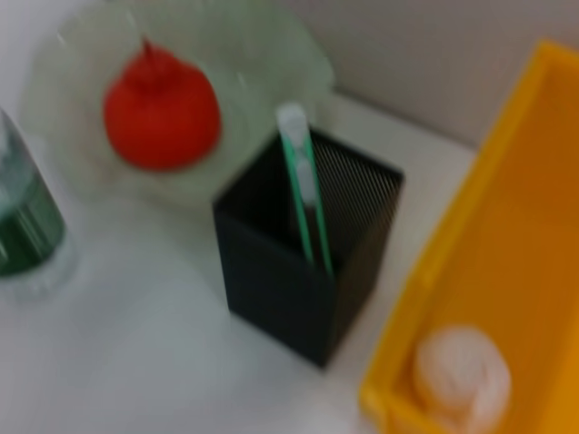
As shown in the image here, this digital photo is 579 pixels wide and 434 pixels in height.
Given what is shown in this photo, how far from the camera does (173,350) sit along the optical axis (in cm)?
33.5

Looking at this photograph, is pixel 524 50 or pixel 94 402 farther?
pixel 524 50

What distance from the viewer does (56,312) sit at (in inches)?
13.75

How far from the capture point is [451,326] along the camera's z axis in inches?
13.59

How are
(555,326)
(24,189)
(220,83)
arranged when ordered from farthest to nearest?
1. (220,83)
2. (555,326)
3. (24,189)

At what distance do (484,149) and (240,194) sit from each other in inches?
5.01

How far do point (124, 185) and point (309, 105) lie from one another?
148mm

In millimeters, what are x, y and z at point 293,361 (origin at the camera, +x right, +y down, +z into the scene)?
(2, 88, 333)

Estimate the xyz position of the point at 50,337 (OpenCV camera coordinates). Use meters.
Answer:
(-0.145, 0.073, 0.340)

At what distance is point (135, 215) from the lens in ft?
1.291

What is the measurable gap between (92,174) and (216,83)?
14.3 cm

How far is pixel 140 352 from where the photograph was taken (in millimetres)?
335

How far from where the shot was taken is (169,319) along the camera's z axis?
347 mm

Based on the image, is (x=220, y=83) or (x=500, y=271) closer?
(x=500, y=271)

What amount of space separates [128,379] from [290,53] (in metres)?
0.268

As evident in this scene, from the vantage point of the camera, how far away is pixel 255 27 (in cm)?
45.2

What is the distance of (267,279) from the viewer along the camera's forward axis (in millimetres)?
290

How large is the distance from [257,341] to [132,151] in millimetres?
163

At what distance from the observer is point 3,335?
34.0cm

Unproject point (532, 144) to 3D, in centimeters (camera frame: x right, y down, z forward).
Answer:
(16.8, -5.0, 38.3)

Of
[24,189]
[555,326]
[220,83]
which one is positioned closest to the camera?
[24,189]

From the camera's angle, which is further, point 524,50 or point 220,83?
point 220,83

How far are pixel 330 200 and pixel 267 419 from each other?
0.131 metres
